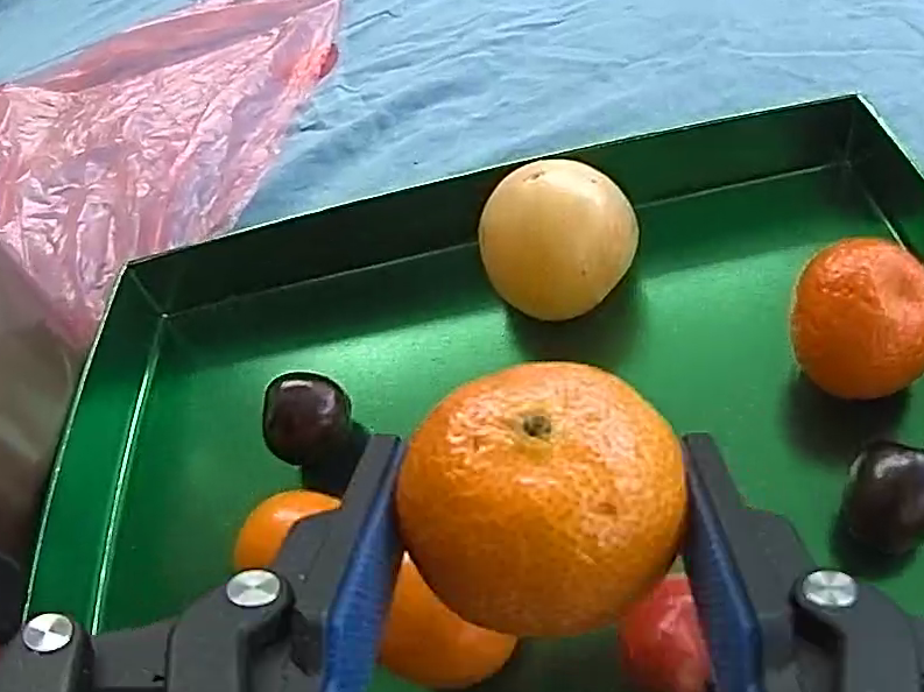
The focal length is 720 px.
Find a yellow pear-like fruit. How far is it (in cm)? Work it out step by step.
Position in the image: (557, 233)
Opposite edges: (506, 302), (603, 173)
Size in the image = sqrt((603 - 506)^2 + (302 - 173)^2) = 161 px
Real size ≈ 5.1 cm
Distance from the camera = focal length * real size / size in the image = 720 * 5.1 / 161 = 22.8 cm
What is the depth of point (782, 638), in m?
0.070
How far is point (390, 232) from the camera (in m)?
0.263
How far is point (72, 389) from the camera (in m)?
0.215
